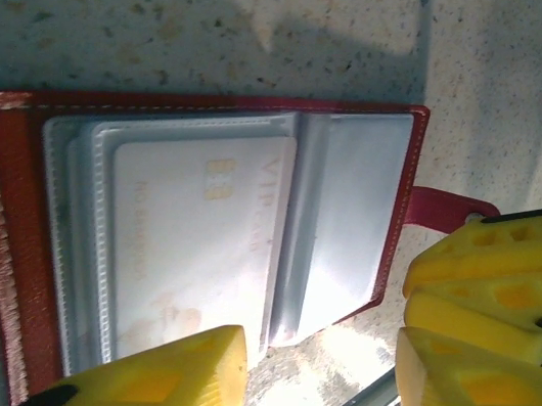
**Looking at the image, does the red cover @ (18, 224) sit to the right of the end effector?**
No.

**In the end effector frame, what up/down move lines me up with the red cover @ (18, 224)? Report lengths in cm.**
Go 3.1 cm up.

